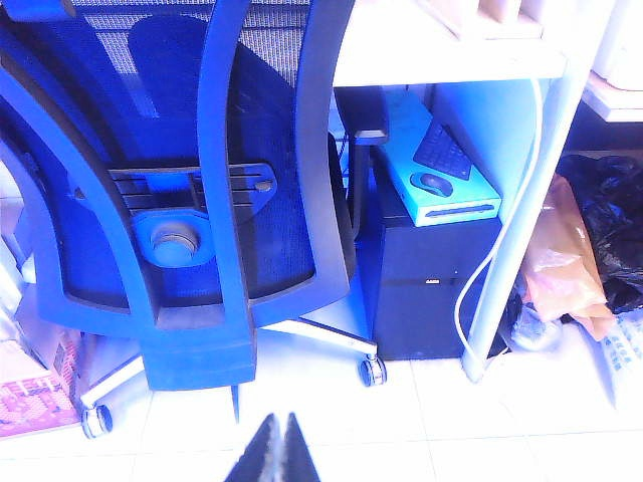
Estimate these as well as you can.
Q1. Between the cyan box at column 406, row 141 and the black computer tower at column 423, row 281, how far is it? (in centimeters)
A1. 31.1 cm

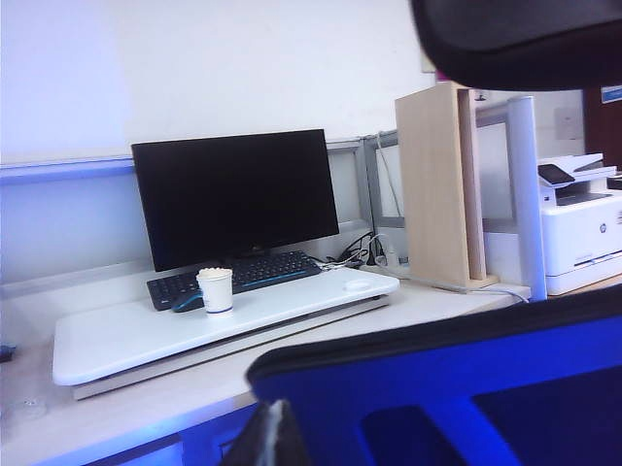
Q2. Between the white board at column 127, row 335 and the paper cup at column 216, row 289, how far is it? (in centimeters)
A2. 18.6 cm

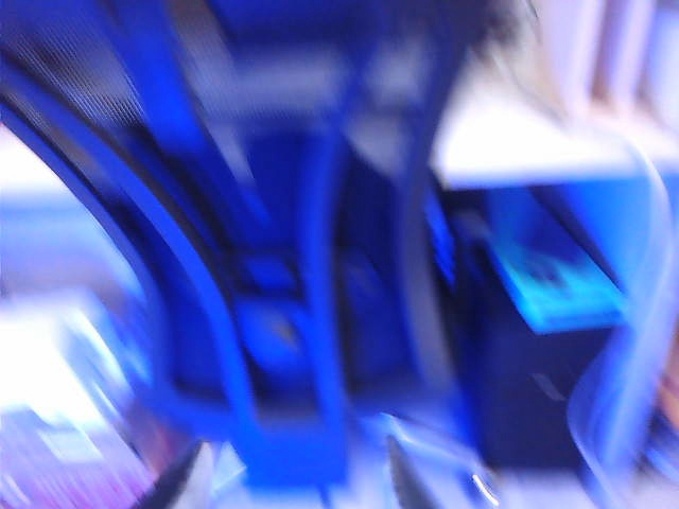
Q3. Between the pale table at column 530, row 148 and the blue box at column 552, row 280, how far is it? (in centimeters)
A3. 29.0 cm

